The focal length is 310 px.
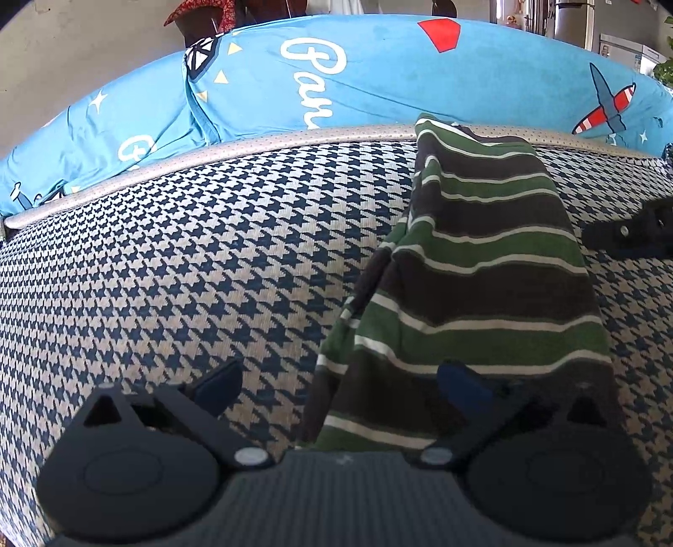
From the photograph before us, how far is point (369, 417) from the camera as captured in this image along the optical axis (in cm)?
15.0

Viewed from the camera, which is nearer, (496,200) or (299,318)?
(299,318)

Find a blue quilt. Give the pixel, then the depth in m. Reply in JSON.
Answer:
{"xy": [378, 80], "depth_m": 0.336}

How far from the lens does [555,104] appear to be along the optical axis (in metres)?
0.325

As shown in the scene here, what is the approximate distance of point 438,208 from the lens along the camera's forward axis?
21.6 centimetres

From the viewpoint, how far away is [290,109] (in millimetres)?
359

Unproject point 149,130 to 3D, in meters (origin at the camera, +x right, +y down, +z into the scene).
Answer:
(-0.290, -0.240, 0.358)

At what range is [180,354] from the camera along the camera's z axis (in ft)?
0.642

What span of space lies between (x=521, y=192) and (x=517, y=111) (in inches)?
8.73

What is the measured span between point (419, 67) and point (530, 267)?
30.8cm

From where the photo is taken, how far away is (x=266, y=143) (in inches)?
14.16

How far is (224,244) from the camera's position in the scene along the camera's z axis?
25.9 cm

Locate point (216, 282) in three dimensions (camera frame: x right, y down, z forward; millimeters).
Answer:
(-100, -6, 234)

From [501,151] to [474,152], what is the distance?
34 millimetres

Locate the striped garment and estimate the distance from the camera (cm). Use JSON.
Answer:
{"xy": [484, 261], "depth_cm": 20.0}

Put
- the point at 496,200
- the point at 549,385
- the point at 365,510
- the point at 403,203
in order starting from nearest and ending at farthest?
1. the point at 365,510
2. the point at 549,385
3. the point at 496,200
4. the point at 403,203

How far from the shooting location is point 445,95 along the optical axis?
1.122 feet

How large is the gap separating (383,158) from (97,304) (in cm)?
33.4

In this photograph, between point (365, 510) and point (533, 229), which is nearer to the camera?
point (365, 510)
